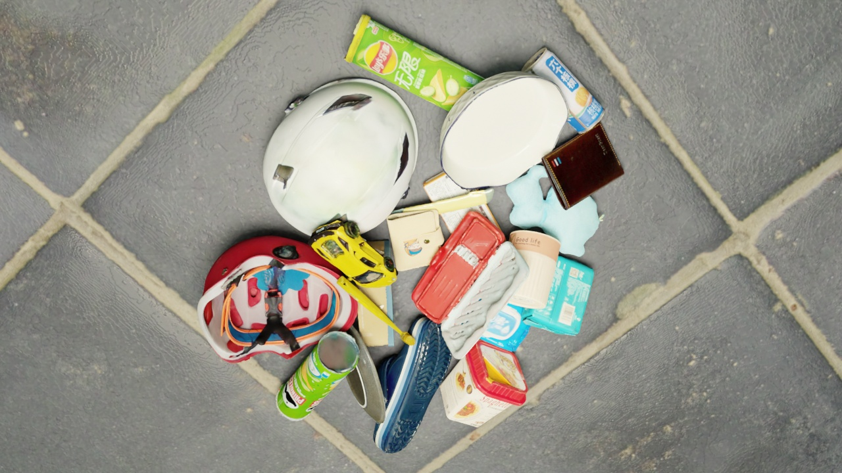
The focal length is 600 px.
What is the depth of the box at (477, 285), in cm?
96.4
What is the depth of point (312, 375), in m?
0.97
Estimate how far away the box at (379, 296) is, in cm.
100.7
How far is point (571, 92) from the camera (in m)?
0.89
